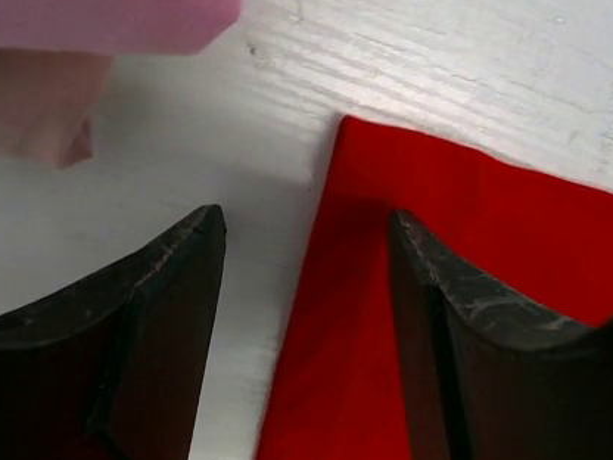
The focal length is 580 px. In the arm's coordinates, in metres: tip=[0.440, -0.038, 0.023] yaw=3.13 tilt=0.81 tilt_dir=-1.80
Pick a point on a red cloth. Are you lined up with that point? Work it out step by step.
Red cloth: at (591, 252)
Where the gripper would land, going straight down: (297, 215)
Offset right in the picture ≈ 0.090 m
Offset up in the picture ≈ -0.015 m
Picture right, in the arm's axes = (cos(yaw), sin(yaw)) = (cos(3.13), sin(3.13)) = (-1.000, 0.012)
Picture up, in the arm's axes = (-sin(yaw), cos(yaw)) = (-0.012, -1.000)
Move = offset right · picture right + offset up · picture up = 0.090 · (-1.000, 0.012) + (-0.015) · (-0.012, -1.000) = (-0.090, 0.016) m
New position = tip + move = (0.440, -0.038) + (-0.090, 0.016) = (0.350, -0.022) m
Length of the move = √((-0.090)² + 0.016²) = 0.091 m
Lined up (within 0.02 m)? 0.091 ≥ 0.02, so no
